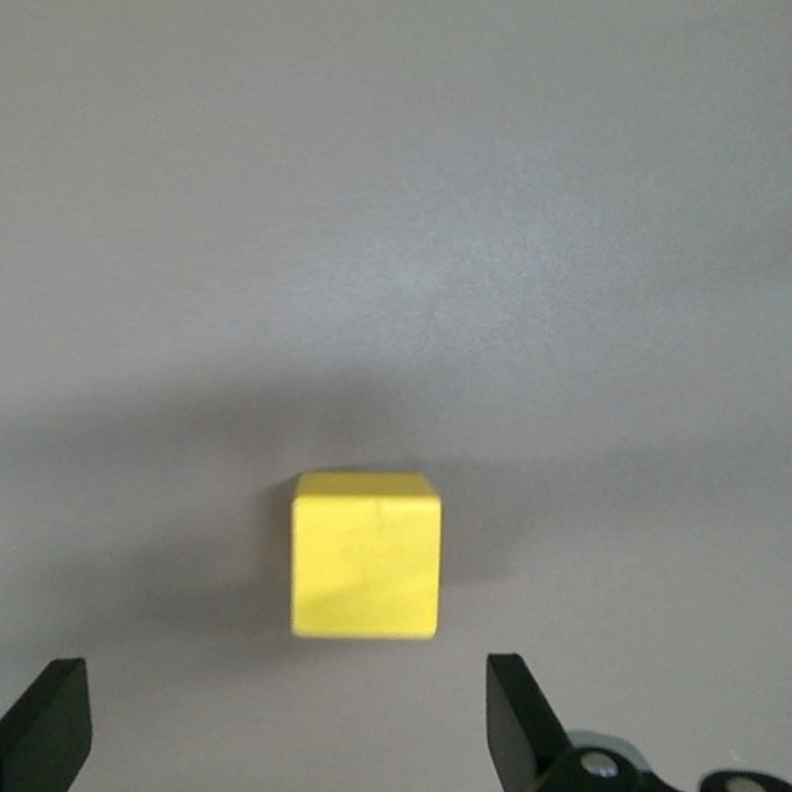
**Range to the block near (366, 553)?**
About 0.230 m

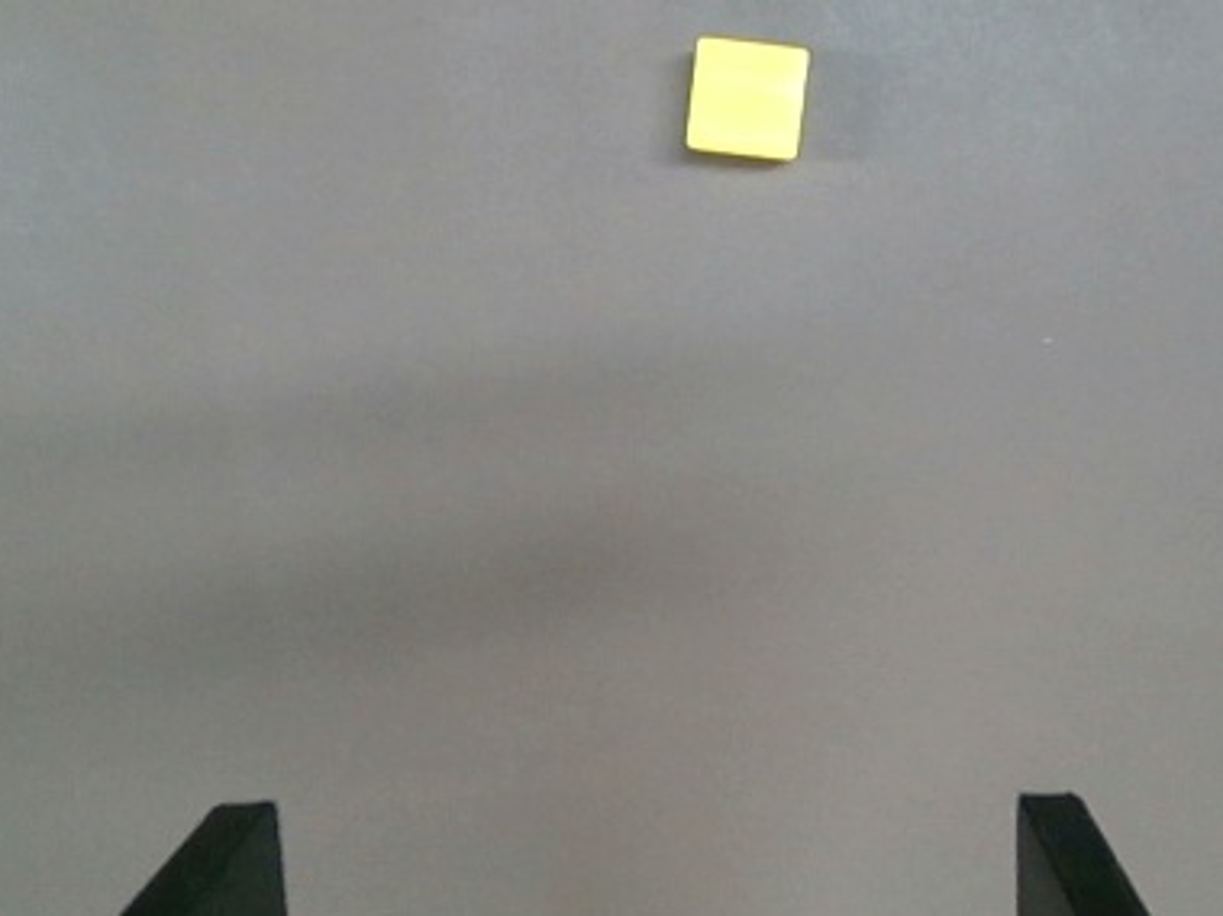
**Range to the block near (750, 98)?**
About 0.561 m

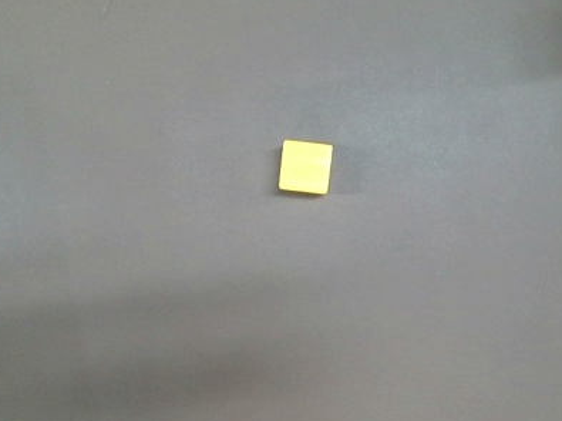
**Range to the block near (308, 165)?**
About 0.562 m

